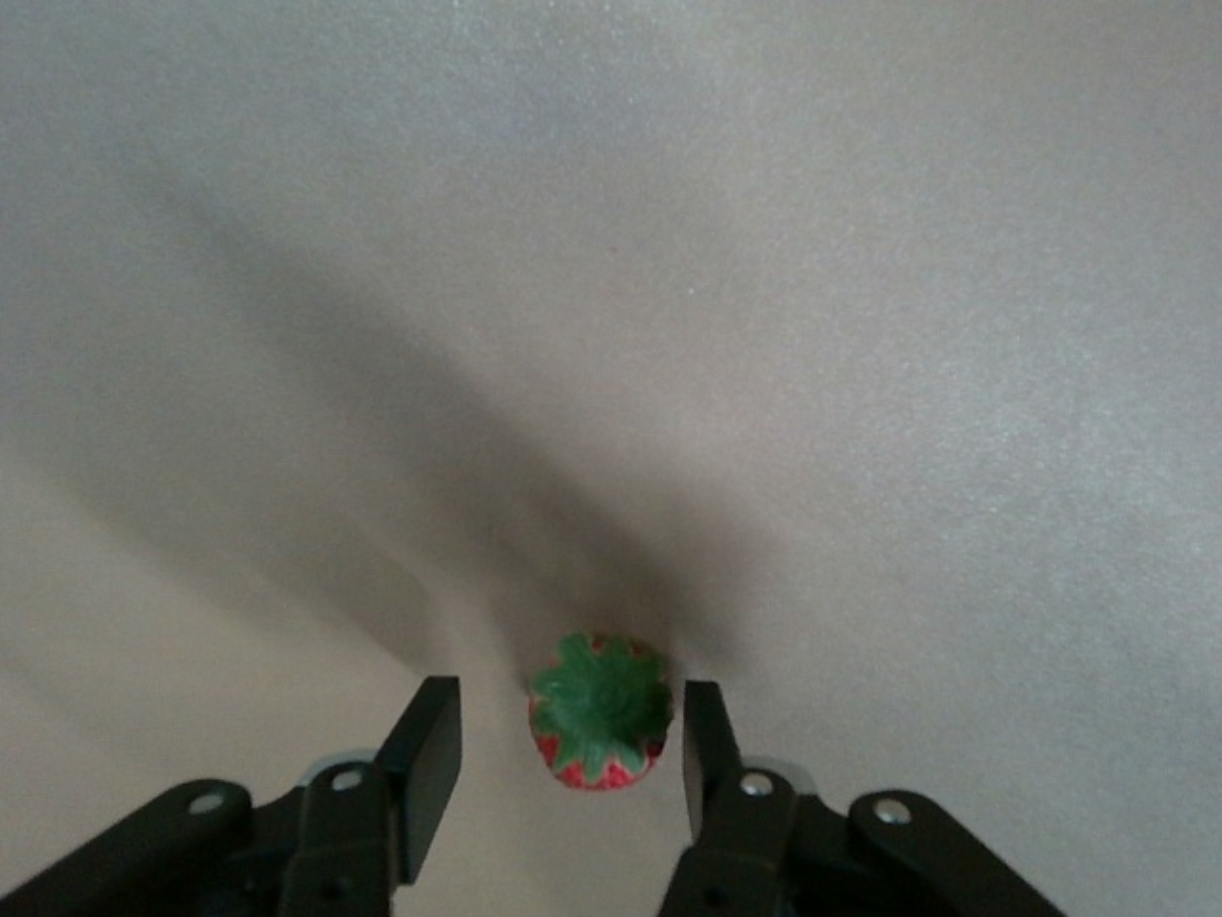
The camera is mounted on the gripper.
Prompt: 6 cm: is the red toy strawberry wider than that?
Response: No.

